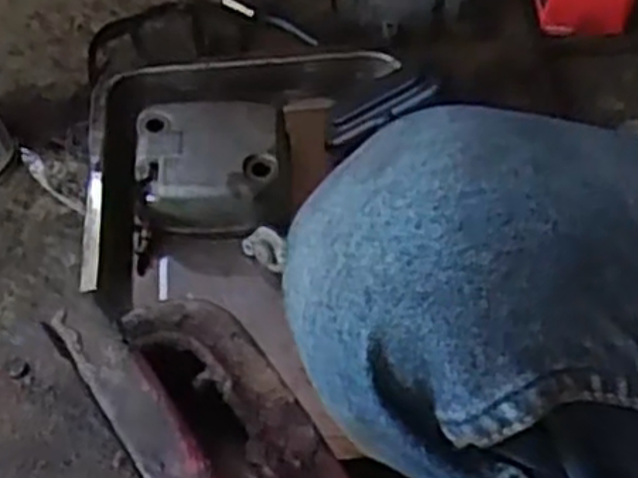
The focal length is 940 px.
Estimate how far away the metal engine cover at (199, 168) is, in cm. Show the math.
Edge pixels: (135, 166), (280, 166)
True span ≈ 11.2 cm
Apparent span = 280 - 135 = 145 px
Distance from the camera = focal length * true span / apparent span = 940 * 11.2 / 145 = 72.6 cm
